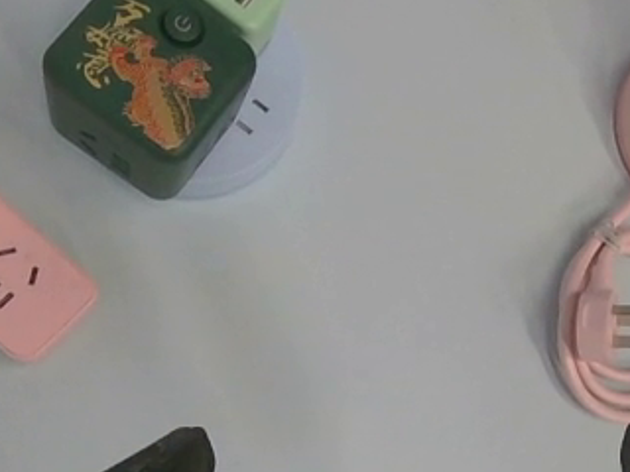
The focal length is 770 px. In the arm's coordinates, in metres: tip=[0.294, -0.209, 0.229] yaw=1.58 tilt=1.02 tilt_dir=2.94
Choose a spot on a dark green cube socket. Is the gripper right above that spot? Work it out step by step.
Dark green cube socket: at (146, 75)
Going straight down, the gripper lands at: (263, 439)
Gap right in the picture ≈ -0.055 m
Gap up in the picture ≈ 0.126 m
Picture right, in the arm's axes = (cos(yaw), sin(yaw)) = (cos(1.58), sin(1.58)) = (-0.009, 1.000)
Picture up, in the arm's axes = (-sin(yaw), cos(yaw)) = (-1.000, -0.009)
Move = gap right × picture right + gap up × picture up = -0.055 × (-0.009, 1.000) + 0.126 × (-1.000, -0.009) = (-0.126, -0.056) m
New position = tip + move = (0.294, -0.209) + (-0.126, -0.056) = (0.168, -0.265) m
Length of the move = √((-0.126)² + (-0.056)²) = 0.138 m
Lined up (within 0.02 m)? 0.138 ≥ 0.02, so no
